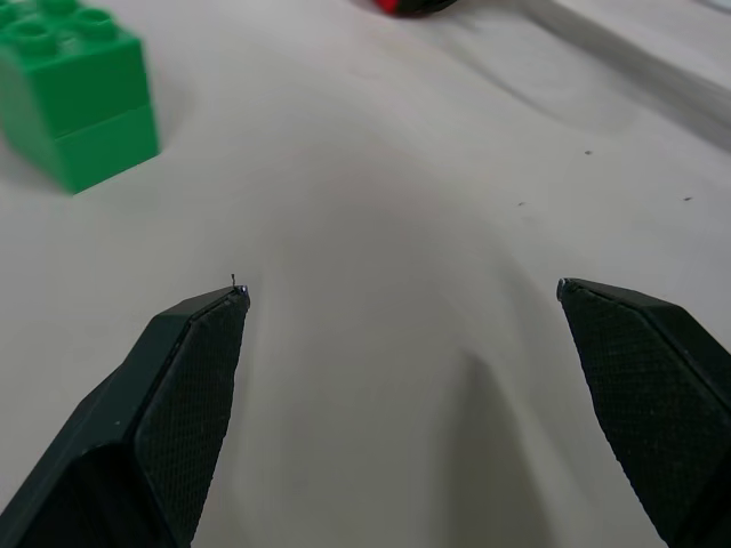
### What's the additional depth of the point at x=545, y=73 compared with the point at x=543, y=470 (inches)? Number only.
5.5

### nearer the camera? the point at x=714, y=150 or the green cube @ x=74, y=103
green cube @ x=74, y=103

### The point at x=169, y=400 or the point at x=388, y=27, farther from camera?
point at x=388, y=27

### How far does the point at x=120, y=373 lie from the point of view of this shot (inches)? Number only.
2.5

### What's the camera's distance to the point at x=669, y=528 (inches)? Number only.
2.6

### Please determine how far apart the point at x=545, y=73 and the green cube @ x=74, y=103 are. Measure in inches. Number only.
9.0

